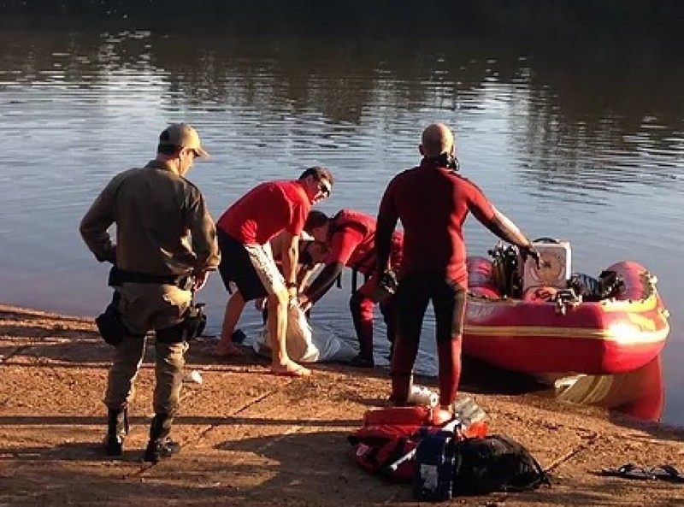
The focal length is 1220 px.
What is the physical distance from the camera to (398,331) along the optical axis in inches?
291

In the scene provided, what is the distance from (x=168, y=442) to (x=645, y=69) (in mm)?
29770

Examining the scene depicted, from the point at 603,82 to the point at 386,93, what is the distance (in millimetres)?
6655

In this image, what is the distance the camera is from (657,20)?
50.0 m

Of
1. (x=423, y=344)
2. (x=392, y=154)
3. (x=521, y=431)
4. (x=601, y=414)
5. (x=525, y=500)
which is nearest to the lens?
(x=525, y=500)

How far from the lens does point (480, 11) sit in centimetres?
5262

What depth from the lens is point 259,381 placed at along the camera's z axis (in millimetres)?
8320

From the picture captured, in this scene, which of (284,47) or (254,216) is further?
(284,47)

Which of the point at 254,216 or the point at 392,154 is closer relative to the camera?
the point at 254,216

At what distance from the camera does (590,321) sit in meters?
9.46

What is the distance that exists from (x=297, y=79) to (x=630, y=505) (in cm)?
2405

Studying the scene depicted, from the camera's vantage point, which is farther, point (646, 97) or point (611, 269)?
point (646, 97)

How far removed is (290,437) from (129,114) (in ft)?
57.0

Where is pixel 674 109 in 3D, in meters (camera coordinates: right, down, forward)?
(7.18, -3.12, 26.27)

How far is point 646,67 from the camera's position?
34.6 meters

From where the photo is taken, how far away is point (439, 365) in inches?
288

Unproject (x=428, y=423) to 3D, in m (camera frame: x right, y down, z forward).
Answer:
(0.48, 0.94, 6.73)

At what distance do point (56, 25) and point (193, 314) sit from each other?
132ft

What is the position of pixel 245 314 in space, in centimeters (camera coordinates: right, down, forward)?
(-92, 58, 1157)

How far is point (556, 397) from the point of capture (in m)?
9.73

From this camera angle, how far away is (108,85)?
28203mm

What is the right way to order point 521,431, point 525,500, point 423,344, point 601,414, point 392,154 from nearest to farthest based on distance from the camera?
point 525,500, point 521,431, point 601,414, point 423,344, point 392,154

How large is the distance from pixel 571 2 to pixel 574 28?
18.9ft
